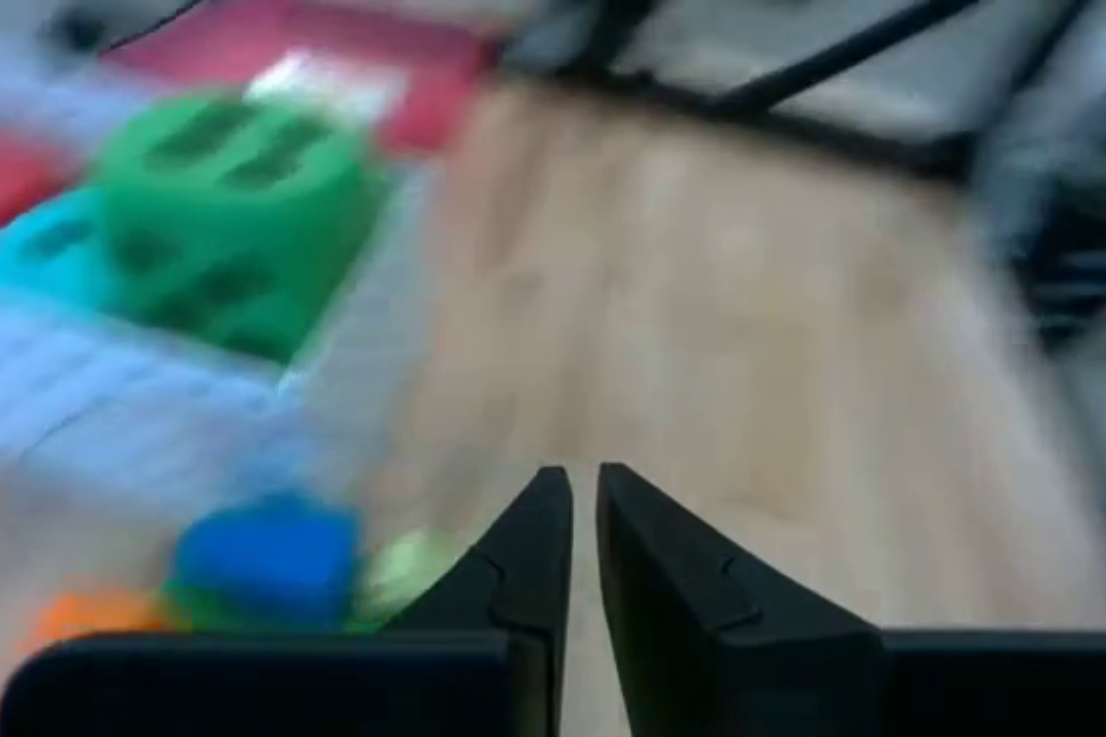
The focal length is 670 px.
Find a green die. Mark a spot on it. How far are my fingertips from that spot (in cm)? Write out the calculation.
Where the fingertips would meet: at (587, 491), depth ≈ 11.0 cm
Green die: at (240, 185), depth ≈ 20.0 cm
Forward = object depth - fingertip depth = 20.0 - 11.0 = 9.0 cm
Right of the fingertips ≈ -9.6 cm
Down from the fingertips ≈ -7.7 cm
Straight-line distance = √(forward² + right² + down²) = √(9.0² + (-9.6)² + (-7.7)²) = 15.2 cm
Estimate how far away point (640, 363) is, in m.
0.410
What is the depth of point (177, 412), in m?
0.246
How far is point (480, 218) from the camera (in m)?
0.477
